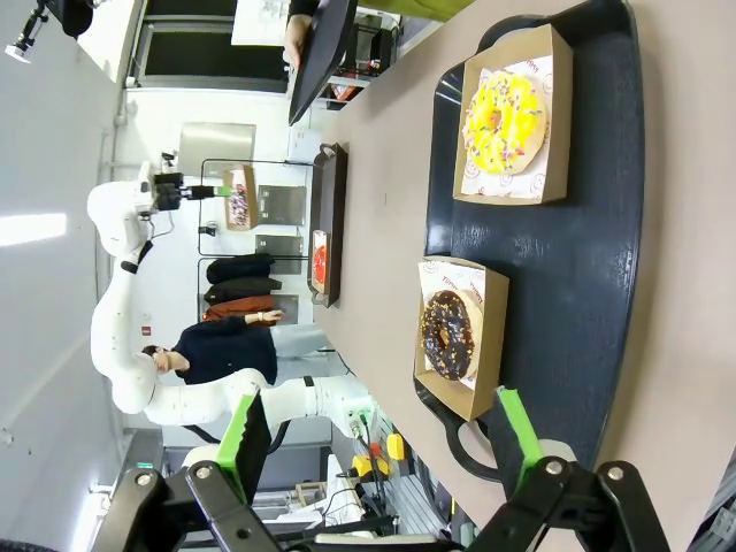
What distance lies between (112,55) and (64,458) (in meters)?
3.720

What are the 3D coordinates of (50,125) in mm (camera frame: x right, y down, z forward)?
(-2240, -1117, 2153)

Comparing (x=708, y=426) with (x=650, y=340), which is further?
(x=650, y=340)

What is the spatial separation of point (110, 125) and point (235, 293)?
7.273ft

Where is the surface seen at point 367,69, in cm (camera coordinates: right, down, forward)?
(-1.3, -167.8, 295.2)

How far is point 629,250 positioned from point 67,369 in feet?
11.572

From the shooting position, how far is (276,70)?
4208 mm

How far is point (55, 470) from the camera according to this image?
6.923 ft

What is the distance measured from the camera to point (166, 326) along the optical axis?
13.211 feet

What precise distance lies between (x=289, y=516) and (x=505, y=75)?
1206 millimetres

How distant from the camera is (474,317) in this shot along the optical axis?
0.373 metres

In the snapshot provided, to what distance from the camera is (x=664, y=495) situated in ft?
0.651

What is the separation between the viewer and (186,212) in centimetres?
398.2

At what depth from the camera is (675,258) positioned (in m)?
0.209

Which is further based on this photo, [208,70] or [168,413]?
[208,70]

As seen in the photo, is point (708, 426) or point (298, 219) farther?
point (298, 219)

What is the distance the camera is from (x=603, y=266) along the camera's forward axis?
26.3 cm

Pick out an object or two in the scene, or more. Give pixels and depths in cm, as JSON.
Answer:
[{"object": "black tray", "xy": [585, 265], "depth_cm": 27.9}, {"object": "yellow donut", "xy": [505, 105], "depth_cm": 30.7}, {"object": "chocolate donut", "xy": [446, 335], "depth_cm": 41.4}, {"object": "boxed donut", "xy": [239, 198], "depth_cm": 88.2}]
